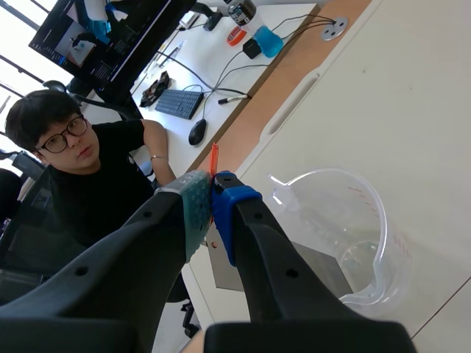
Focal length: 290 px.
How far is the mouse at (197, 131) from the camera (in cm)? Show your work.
Real size ≈ 10.1 cm
Endpoints: (191, 145), (204, 119)
Apparent size = √((204 − 191)² + (145 − 119)²) = 29 px
Depth = focal length × real size / apparent size = 290 × 10.1 / 29 = 101.0 cm
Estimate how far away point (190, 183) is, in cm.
11.2
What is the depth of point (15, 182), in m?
1.21
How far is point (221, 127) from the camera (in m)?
0.92
